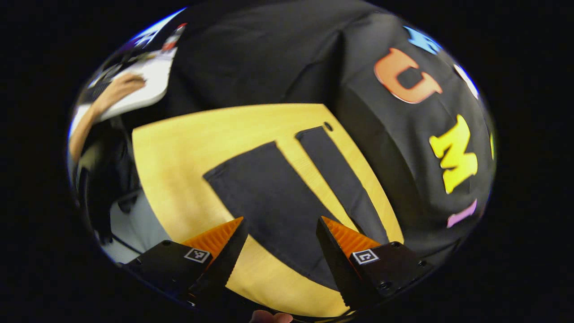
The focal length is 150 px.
<question>Does the gap between the lens and the surface at (307,138) exceed 18 centimeters?</question>
<answer>Yep</answer>
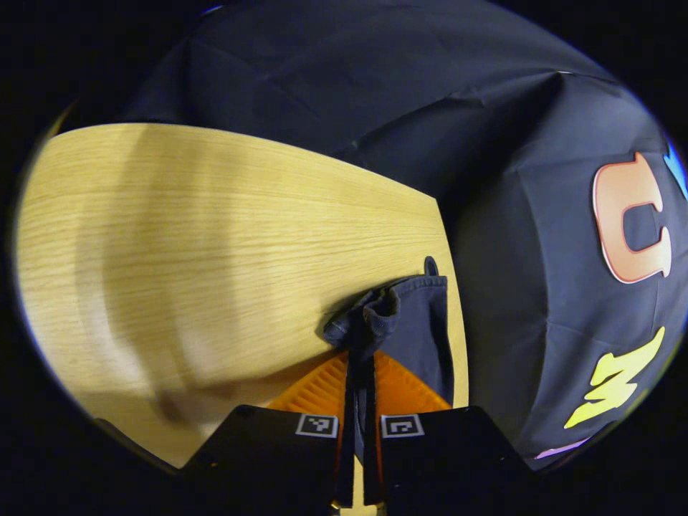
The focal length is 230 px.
<question>Does the gap between the lens and the surface at (510,149) exceed 50 centimeters?</question>
<answer>Nope</answer>
